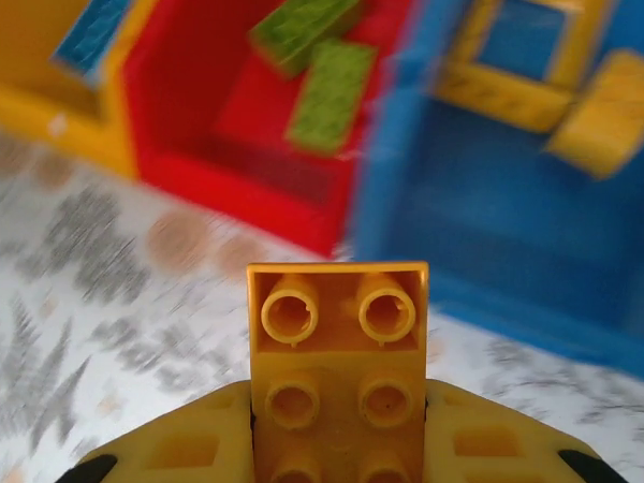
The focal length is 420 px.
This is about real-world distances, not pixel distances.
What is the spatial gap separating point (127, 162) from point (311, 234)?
0.363 feet

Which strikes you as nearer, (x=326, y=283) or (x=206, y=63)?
(x=326, y=283)

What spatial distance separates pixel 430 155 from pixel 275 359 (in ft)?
0.650

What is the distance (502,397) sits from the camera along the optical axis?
215 mm

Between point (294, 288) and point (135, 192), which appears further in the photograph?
point (135, 192)

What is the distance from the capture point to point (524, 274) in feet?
0.729

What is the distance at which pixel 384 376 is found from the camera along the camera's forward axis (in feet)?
0.225

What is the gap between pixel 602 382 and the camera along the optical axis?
8.23 inches

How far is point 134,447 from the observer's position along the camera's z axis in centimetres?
6.5

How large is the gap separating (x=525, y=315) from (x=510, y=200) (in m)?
0.084

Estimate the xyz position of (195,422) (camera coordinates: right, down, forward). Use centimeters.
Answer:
(-2.2, 3.1, 7.3)

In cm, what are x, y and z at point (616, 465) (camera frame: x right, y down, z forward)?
(14.6, 11.1, 20.1)

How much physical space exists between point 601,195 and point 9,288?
0.360 metres

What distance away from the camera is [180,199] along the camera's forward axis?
0.753 ft

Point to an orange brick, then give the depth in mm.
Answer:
[338,353], 70 mm

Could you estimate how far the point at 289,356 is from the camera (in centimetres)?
7.1

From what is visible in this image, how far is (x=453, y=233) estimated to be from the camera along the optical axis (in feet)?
0.762

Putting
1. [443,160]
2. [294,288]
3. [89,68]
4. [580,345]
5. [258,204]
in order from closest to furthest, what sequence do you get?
[294,288], [580,345], [258,204], [443,160], [89,68]
